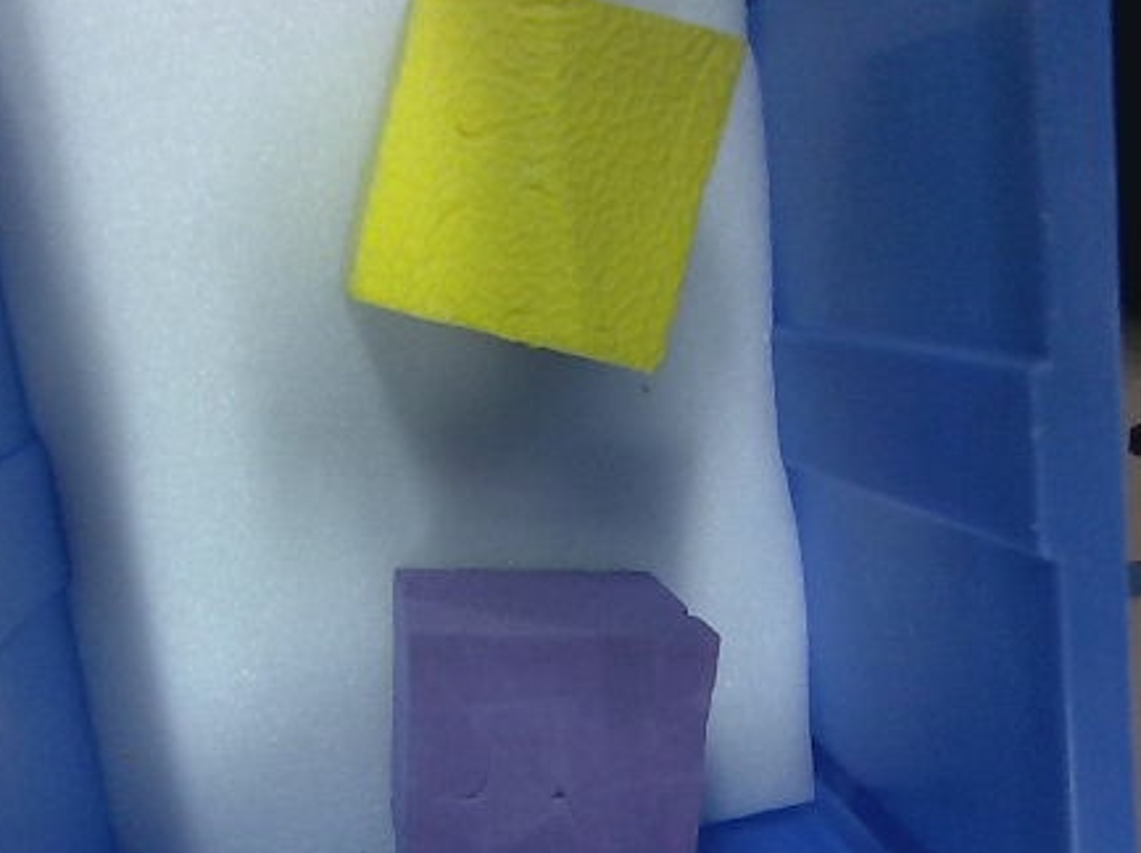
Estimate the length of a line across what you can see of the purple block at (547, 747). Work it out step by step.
Actual span ≈ 6.0 cm
Edge pixels: (393, 747), (704, 747)
Apparent span = 704 - 393 = 311 px
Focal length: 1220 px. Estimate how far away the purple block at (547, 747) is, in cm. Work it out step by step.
Depth = focal length * actual span / apparent span = 1220 * 6.0 / 311 = 23.5 cm
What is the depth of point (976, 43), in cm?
18.7
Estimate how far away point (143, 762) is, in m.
0.281
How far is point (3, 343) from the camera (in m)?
0.258
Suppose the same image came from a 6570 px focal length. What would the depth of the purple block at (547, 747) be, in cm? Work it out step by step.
Depth = focal length * actual span / apparent span = 6570 * 6.0 / 311 = 126.8 cm
